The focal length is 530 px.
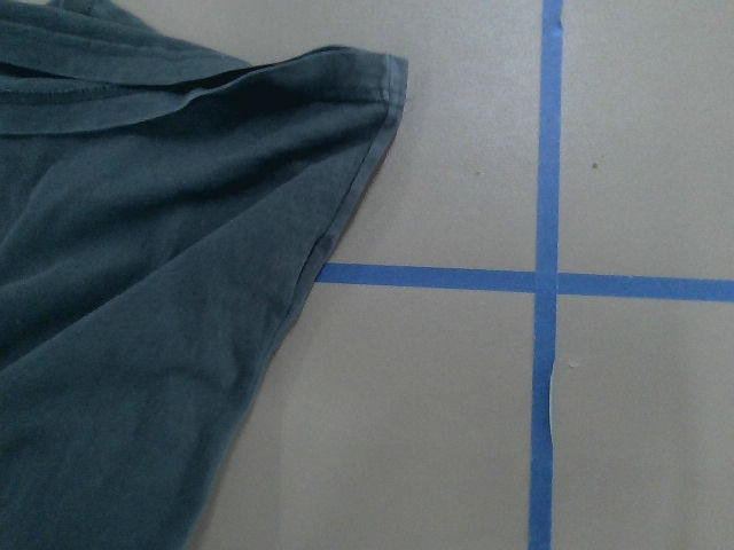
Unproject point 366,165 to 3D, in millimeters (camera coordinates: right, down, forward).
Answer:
(-1, -54, 263)

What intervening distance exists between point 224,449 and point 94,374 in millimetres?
72

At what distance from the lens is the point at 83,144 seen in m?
0.275

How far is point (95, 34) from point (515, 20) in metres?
0.219

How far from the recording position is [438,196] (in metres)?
0.259

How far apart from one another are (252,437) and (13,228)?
0.162 m

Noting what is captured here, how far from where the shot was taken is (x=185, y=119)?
0.884 feet

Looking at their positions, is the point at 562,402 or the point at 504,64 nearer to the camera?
the point at 562,402

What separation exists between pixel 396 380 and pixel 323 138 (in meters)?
0.124

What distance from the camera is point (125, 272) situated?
262 mm

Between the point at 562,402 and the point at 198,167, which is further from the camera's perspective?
the point at 198,167

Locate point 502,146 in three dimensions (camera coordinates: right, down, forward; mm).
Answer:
(66, -62, 259)

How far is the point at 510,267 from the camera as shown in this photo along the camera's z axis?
0.251m

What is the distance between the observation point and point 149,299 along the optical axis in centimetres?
25.5

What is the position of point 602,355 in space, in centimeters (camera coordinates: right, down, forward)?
(10.7, 3.8, 24.1)

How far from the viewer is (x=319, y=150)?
0.865ft

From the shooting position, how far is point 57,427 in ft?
0.824

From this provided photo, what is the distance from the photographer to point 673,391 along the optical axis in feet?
0.775

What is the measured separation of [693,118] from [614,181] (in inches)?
1.91

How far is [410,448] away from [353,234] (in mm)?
105
